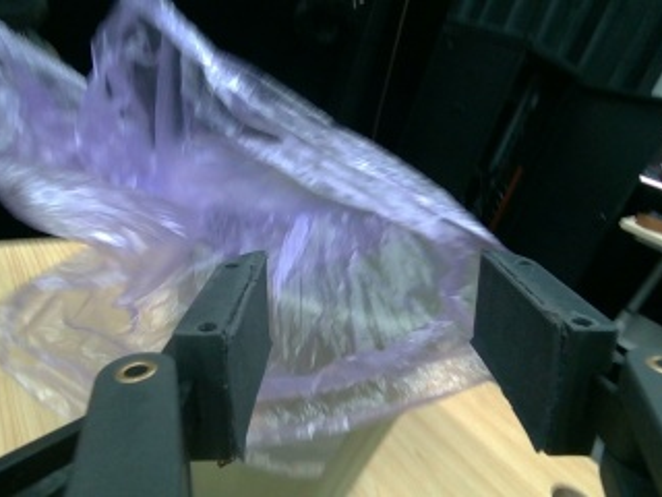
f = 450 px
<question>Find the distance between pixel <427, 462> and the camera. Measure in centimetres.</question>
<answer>40.3</answer>
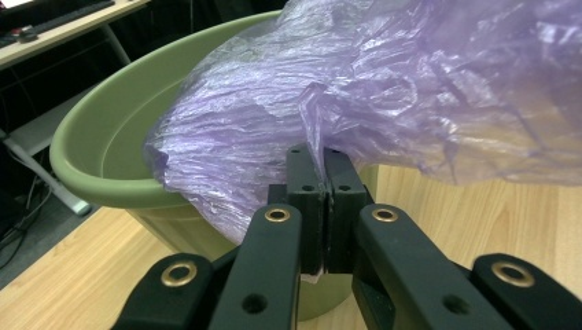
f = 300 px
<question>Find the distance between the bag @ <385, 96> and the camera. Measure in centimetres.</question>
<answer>10.7</answer>
